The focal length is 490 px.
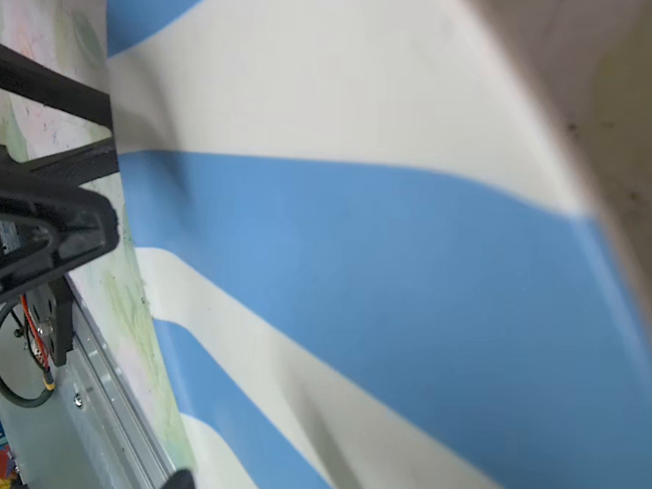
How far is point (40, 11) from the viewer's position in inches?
9.95

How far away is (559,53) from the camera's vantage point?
2.80 inches

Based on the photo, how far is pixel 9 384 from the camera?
493mm

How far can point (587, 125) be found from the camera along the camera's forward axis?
0.232ft

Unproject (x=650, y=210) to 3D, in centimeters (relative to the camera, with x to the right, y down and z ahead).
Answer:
(4.6, -0.5, 6.7)

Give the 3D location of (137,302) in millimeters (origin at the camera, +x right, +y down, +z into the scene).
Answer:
(-86, 24, 234)

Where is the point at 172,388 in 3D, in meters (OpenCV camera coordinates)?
(-0.062, 0.054, 0.209)

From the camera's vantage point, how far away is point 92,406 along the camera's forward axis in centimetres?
33.3

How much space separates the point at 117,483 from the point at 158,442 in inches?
3.82

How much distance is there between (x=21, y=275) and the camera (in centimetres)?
13.3

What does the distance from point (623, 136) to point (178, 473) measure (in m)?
0.091

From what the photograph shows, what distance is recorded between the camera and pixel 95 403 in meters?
0.333

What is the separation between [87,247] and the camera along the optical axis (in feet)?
0.422

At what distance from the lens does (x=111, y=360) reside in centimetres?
28.6
